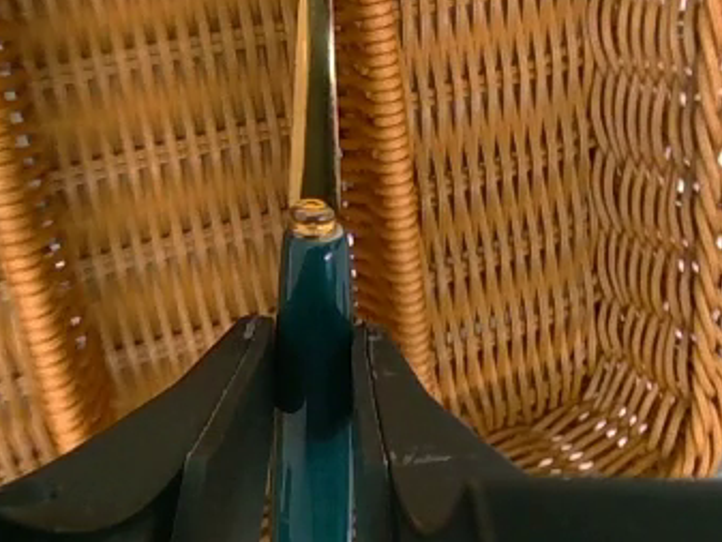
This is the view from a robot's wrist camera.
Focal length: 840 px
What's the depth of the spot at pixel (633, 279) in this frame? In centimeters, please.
27.7cm
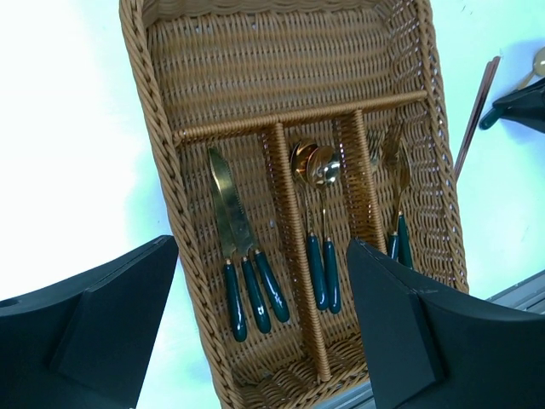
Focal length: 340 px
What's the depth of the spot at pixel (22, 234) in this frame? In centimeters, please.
27.5cm
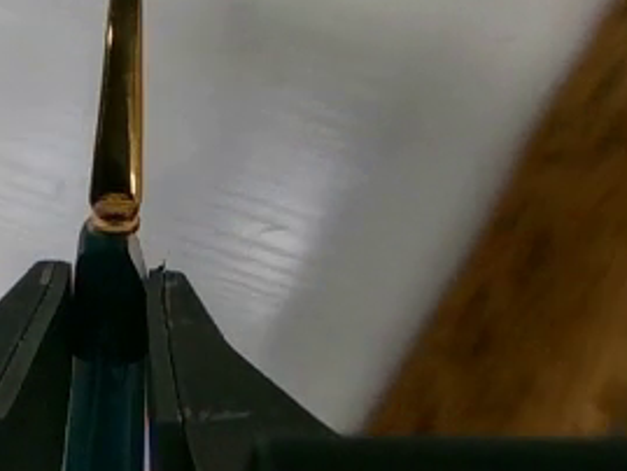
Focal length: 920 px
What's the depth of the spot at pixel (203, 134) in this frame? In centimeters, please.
19.5cm
